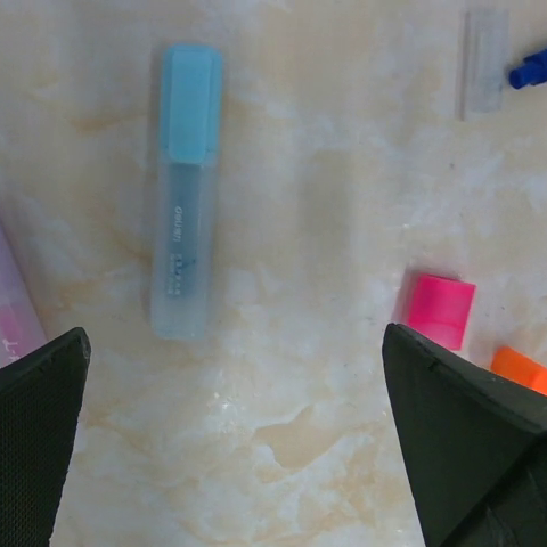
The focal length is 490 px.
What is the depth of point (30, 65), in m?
0.195
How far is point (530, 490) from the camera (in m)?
0.074
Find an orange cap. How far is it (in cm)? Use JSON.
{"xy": [514, 365], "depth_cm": 22.6}
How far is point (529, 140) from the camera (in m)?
0.219
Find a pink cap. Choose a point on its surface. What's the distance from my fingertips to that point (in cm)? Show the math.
Where the fingertips would meet: at (239, 337), depth ≈ 14.9 cm
Pink cap: at (438, 316), depth ≈ 21.6 cm
Ahead = object depth − fingertip depth = 21.6 − 14.9 = 6.7 cm
Right of the fingertips ≈ 8.7 cm
Down from the fingertips ≈ -0.1 cm
Straight-line distance = √(ahead² + right² + down²) = √(6.7² + 8.7² + (-0.1)²) = 11.0 cm
